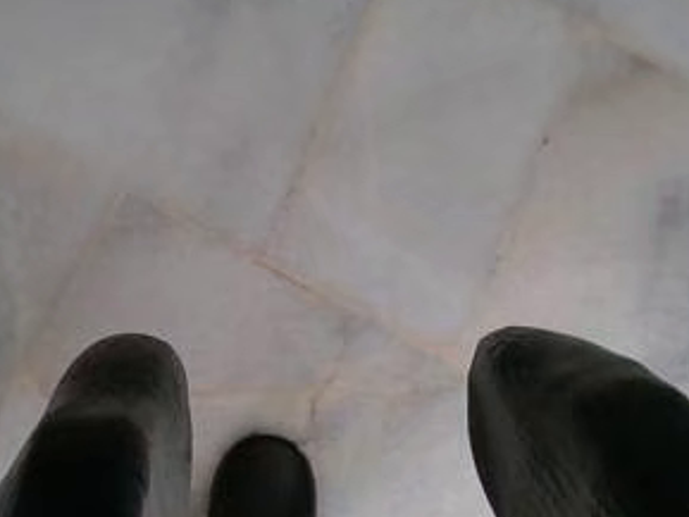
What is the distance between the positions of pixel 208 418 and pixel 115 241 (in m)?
0.137

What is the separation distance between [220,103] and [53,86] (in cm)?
11.9

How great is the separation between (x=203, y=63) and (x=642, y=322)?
34.7cm

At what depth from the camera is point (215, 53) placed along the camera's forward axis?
67.8 cm

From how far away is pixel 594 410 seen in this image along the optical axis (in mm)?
78

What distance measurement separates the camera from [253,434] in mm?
641

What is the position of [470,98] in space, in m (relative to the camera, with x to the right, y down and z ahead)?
(0.085, -0.109, 0.685)

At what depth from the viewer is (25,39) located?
2.204ft

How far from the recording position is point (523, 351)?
0.097 m

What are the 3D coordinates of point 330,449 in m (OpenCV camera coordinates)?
(-0.010, 0.128, 0.643)

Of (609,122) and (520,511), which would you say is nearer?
(520,511)

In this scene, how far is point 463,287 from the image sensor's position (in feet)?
2.183

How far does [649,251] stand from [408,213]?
0.164m

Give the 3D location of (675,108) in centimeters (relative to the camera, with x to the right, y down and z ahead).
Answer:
(22.4, -10.2, 69.6)

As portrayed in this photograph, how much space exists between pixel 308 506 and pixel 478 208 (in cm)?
23.0

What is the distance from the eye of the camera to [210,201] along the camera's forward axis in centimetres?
66.2

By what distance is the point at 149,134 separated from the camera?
2.187 feet

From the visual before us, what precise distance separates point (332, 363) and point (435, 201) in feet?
0.429

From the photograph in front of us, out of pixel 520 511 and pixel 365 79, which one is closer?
pixel 520 511

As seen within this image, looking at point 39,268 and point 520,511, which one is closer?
point 520,511

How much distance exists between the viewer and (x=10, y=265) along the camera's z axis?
2.123 ft
